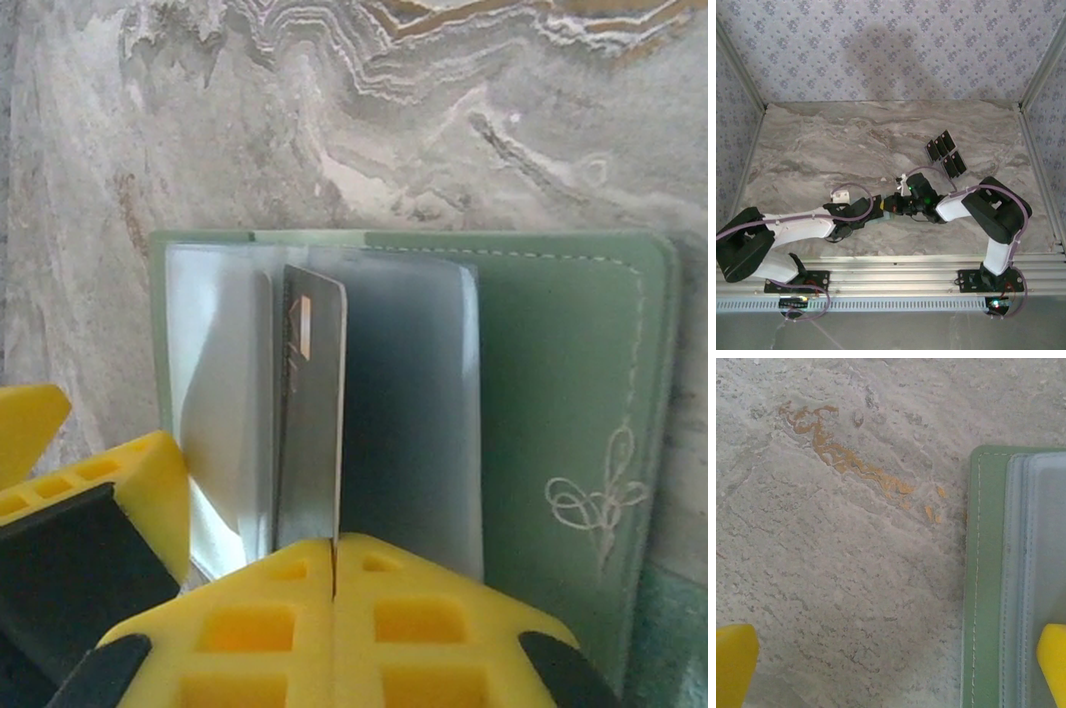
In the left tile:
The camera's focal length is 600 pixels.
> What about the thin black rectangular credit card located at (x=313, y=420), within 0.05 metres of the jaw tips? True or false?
True
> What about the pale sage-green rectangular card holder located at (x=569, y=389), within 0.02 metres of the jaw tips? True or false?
False
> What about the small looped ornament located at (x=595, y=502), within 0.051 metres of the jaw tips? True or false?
True
